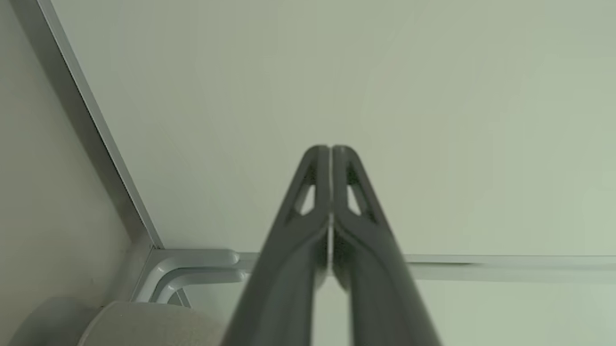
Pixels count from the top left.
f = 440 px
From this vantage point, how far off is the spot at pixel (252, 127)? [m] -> 0.697 metres.
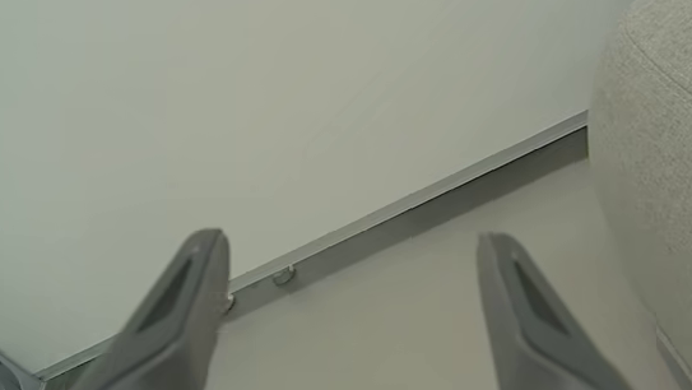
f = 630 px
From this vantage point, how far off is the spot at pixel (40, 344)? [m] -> 0.870 metres.
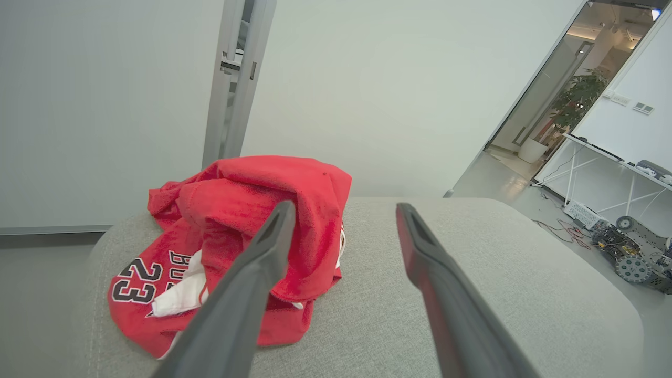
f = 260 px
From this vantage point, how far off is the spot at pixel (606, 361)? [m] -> 0.362 metres.
